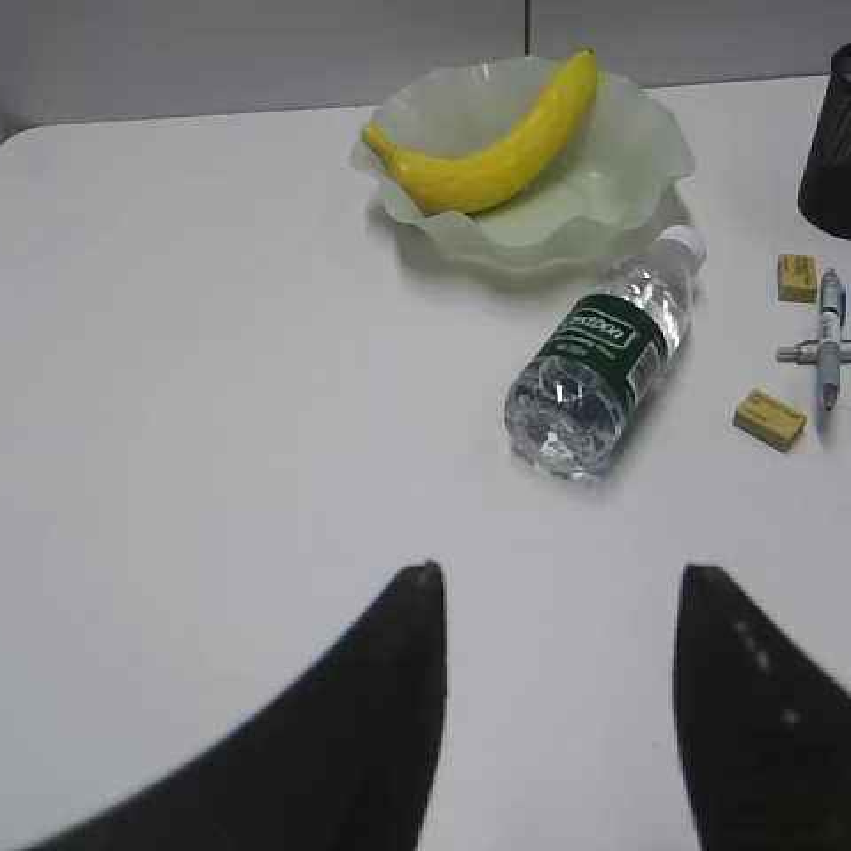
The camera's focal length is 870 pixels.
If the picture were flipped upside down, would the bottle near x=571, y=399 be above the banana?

yes

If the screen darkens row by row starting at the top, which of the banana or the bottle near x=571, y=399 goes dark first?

the banana

